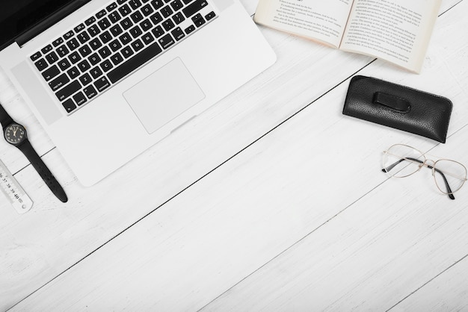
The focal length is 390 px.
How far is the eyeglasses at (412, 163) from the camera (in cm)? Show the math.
Edges: (382, 154), (464, 184)
Actual size ≈ 17.1 cm
Apparent size = √((464 − 382)² + (184 − 154)²) = 87 px
Depth = focal length × actual size ÷ apparent size = 390 × 17.1 ÷ 87 = 76.7 cm
